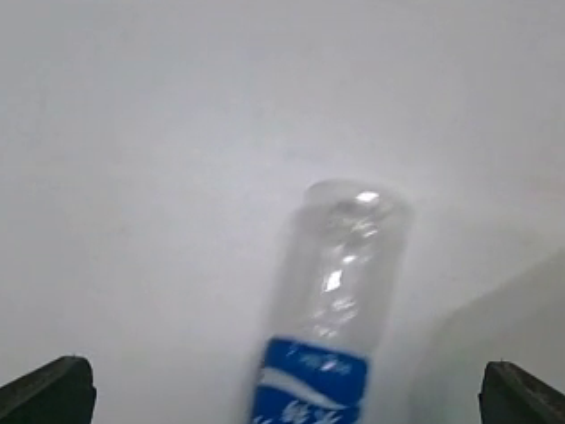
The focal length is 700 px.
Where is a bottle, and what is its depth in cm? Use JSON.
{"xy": [351, 228], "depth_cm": 45.3}
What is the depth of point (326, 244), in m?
0.450
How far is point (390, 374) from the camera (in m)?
0.447
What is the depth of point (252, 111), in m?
0.452
